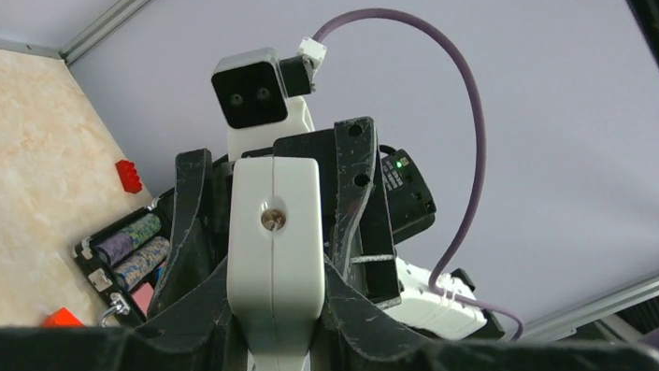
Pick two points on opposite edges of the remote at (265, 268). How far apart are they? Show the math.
Actual span ≈ 2.0 cm
Edge pixels: (228, 268), (322, 268)
Span in the image = 322 − 228 = 94 px
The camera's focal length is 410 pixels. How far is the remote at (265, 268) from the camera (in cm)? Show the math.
Depth = focal length × actual span ÷ span in the image = 410 × 2.0 ÷ 94 = 8.7 cm
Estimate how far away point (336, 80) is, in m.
0.813
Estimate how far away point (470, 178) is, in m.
0.818
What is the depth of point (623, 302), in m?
0.811
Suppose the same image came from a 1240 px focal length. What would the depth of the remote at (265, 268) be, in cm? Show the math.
Depth = focal length × actual span ÷ span in the image = 1240 × 2.0 ÷ 94 = 26.4 cm
